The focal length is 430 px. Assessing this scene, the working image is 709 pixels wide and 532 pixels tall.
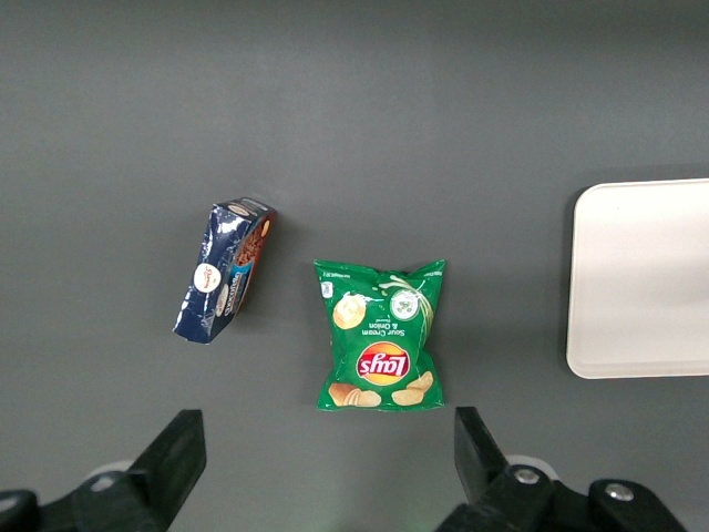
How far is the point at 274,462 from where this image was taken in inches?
24.61

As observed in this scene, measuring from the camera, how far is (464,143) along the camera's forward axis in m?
0.524

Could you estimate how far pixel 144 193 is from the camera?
1.776ft

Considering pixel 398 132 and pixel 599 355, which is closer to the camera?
pixel 398 132

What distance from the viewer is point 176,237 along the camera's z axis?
552mm

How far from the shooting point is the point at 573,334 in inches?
22.45

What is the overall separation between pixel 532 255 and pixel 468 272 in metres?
0.085

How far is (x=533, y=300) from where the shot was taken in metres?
0.567

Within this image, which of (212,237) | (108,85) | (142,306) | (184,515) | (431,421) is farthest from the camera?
(184,515)

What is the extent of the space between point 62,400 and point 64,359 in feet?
0.211

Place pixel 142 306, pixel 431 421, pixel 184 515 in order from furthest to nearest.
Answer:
pixel 184 515 → pixel 431 421 → pixel 142 306

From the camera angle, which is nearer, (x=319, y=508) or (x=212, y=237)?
(x=212, y=237)

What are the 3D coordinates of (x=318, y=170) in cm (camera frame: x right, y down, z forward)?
(-4.9, -12.7, 53.6)

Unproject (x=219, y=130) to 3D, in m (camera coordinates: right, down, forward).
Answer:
(-0.169, -0.174, 0.525)

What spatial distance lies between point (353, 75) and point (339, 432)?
47.6cm

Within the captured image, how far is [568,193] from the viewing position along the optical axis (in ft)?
1.759

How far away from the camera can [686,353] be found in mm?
576

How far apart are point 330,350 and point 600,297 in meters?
0.366

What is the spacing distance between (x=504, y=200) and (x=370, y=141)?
183 mm

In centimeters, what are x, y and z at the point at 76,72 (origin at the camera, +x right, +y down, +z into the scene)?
(-33.7, -23.9, 51.3)

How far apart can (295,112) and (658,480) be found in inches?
28.59

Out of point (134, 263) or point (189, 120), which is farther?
point (134, 263)

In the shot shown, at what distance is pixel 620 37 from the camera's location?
49.9cm
